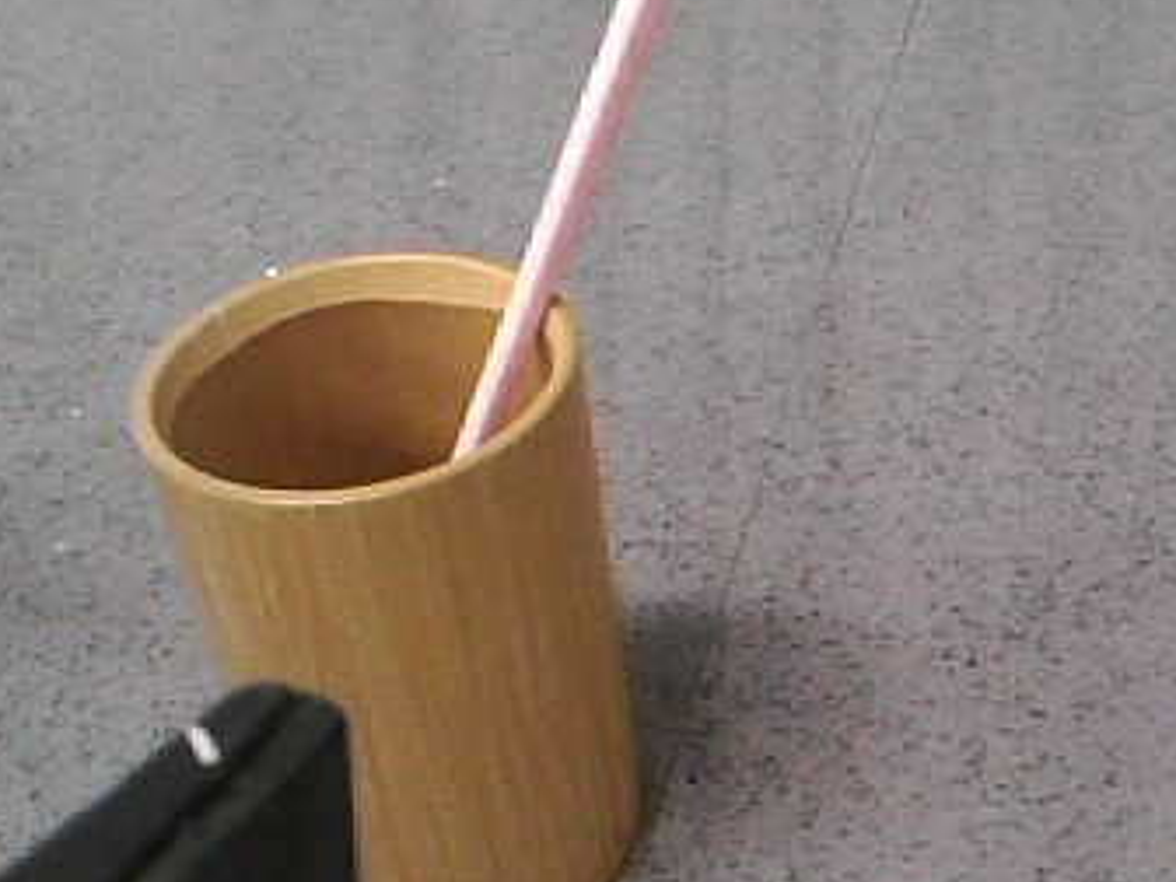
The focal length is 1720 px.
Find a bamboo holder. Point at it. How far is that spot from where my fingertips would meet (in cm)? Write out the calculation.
Where the fingertips would meet: pixel (851, 796), depth ≈ 11.7 cm
Bamboo holder: pixel (418, 589), depth ≈ 30.6 cm
Forward = object depth - fingertip depth = 30.6 - 11.7 = 18.9 cm
Right of the fingertips ≈ -7.2 cm
Down from the fingertips ≈ 1.5 cm
Distance = sqrt(forward^2 + right^2 + down^2) = sqrt(18.9^2 + (-7.2)^2 + 1.5^2) = 20.3 cm
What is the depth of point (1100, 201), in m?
0.609
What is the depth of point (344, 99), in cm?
70.0
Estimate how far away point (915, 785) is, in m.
0.400
